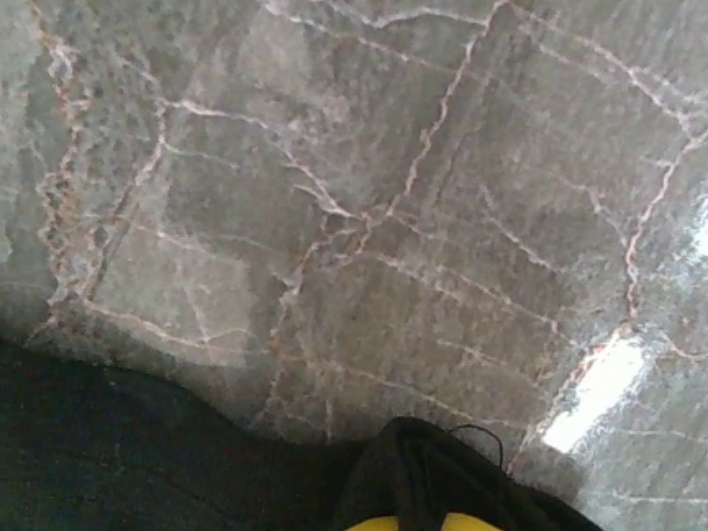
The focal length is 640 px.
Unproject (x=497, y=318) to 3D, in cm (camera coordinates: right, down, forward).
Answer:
(2.0, 0.7, 8.5)

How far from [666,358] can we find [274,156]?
59 mm

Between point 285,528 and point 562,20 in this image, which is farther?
point 285,528

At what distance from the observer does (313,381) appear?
0.091 metres

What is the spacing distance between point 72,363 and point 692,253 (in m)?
0.086

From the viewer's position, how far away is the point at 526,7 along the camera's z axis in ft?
0.242

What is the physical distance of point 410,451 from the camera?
0.297ft

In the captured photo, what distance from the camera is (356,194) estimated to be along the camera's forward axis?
82 mm

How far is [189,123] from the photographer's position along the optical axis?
0.268 feet

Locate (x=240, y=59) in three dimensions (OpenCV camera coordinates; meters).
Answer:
(-0.013, -0.024, 0.079)

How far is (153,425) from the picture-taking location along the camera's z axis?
0.314ft

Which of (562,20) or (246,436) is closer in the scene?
(562,20)

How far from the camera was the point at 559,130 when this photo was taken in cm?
7.7

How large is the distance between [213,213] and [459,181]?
0.032 meters

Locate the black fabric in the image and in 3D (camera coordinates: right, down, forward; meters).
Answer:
[438, 472], at (0.012, 0.030, 0.091)

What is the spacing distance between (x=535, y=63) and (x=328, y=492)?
6.7cm

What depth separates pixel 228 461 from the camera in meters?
0.096
